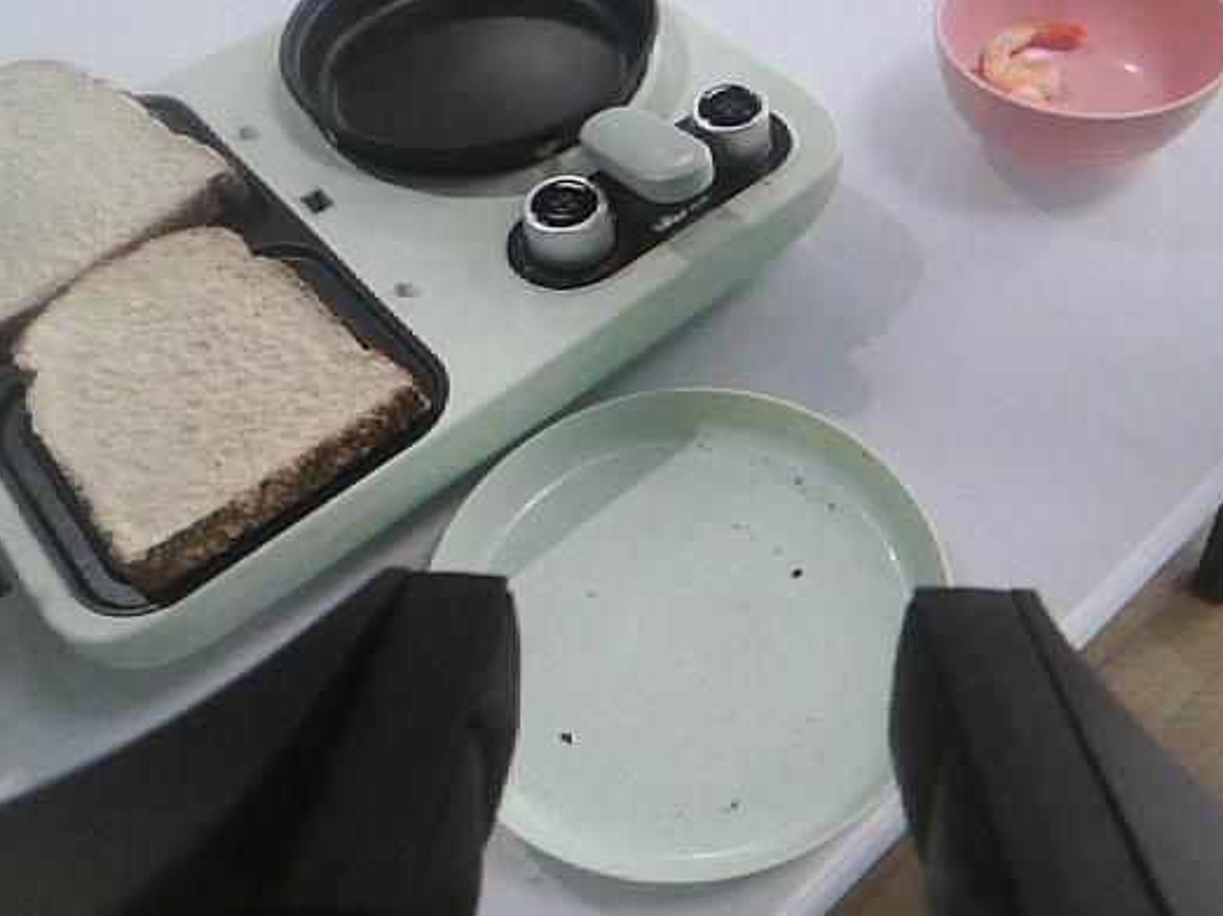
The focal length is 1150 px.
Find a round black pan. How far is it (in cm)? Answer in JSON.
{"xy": [460, 50], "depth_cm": 54.0}
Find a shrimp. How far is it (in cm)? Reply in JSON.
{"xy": [1022, 55], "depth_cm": 57.8}
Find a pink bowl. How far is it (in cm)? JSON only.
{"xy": [1151, 62], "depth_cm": 56.3}
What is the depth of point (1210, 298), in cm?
49.9
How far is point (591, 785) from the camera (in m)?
0.378
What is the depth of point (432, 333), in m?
0.429
